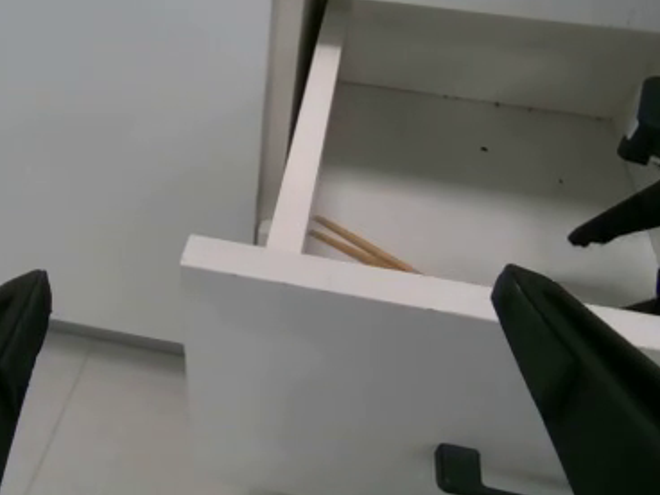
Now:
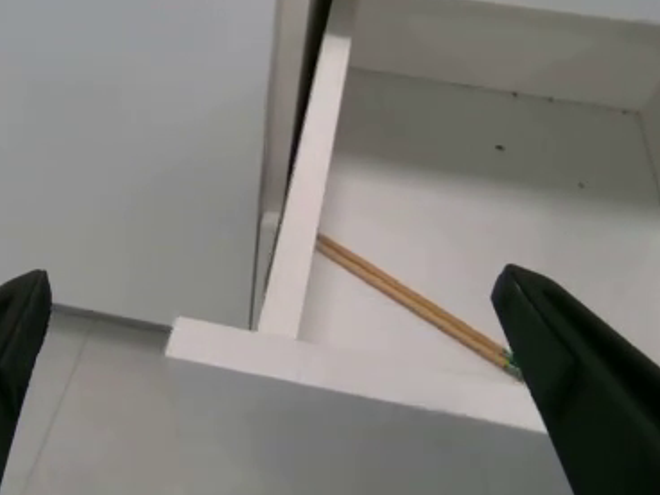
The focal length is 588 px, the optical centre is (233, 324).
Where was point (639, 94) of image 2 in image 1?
[612, 103]
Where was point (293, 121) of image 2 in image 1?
[286, 127]
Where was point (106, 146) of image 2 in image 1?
[109, 156]
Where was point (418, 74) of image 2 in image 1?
[404, 89]
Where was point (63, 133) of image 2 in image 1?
[68, 145]
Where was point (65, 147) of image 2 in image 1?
[69, 159]
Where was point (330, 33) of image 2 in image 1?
[320, 43]
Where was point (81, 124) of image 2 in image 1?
[85, 135]
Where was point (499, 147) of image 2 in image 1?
[483, 150]
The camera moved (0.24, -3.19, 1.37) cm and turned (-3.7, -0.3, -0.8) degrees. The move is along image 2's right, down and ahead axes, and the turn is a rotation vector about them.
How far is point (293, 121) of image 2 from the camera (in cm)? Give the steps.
Same point in image 1: (286, 127)
Lens distortion: small
With the camera's turn undone = (286, 127) rotated by (3.7, 0.3, 0.8) degrees = (294, 84)
Parallax in y = 84 - 121 = -37 px
Pixels from centre = 84 - 324 = -240 px
Depth = (focal length · move down - pixels from centre · move ahead) / parallax = (588 · (-3.19) - (-240) · 1.37) / (-37) = (-1875.72 - (-328.8)) / (-37) = -1546.92 / (-37) = 41.8 cm
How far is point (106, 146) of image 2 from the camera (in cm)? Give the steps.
Same point in image 1: (109, 156)
Lens distortion: small
With the camera's turn undone = (109, 156) rotated by (3.7, 0.3, 0.8) degrees = (112, 113)
Parallax in y = 113 - 146 = -33 px
Pixels from centre = 113 - 324 = -211 px
Depth = (focal length · move down - pixels from centre · move ahead) / parallax = (588 · (-3.19) - (-211) · 1.37) / (-33) = (-1875.72 - (-289.07)) / (-33) = -1586.65 / (-33) = 48.1 cm
